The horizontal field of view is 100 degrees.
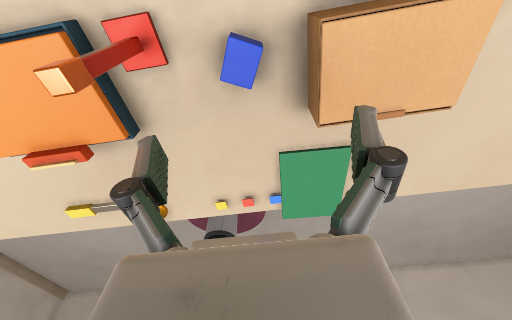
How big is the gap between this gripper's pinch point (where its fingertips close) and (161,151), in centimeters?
6.9

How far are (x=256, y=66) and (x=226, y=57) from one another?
1.39 inches

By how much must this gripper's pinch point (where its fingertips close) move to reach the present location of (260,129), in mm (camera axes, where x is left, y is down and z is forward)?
(-9, -29, 178)

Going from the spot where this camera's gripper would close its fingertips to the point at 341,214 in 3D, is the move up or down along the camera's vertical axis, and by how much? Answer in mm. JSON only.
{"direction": "down", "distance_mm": 39}

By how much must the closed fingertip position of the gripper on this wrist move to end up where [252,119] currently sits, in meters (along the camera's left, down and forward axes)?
(0.003, -0.043, 0.167)

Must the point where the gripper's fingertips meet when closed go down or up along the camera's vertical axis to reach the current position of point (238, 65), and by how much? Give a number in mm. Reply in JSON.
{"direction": "up", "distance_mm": 91}

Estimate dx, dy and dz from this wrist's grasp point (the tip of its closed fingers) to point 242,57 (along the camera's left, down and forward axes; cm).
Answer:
(1.3, -9.8, 8.5)

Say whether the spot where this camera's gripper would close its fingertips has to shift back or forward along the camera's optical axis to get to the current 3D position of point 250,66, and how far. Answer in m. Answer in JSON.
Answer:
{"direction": "forward", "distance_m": 0.091}

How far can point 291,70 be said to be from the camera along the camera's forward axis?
11.05 inches

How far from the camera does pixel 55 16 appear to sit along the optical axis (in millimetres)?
242

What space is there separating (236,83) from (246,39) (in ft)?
0.16

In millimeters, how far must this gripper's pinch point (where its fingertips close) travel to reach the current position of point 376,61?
156

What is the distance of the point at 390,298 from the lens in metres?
0.05

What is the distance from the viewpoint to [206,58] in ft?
0.89

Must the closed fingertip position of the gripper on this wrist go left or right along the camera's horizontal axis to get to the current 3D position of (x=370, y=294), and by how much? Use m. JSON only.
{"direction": "right", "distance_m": 0.027}

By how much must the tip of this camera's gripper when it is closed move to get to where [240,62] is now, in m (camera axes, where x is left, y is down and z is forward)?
(0.016, -0.093, 0.089)

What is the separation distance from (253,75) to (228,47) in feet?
0.13

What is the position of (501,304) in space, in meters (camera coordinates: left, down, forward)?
(-2.127, 1.252, 1.858)

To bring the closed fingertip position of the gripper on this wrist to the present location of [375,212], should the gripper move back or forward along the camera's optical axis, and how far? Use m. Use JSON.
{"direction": "back", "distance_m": 0.069}

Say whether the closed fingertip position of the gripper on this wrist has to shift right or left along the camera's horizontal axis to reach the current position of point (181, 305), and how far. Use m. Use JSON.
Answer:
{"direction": "left", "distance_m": 0.016}
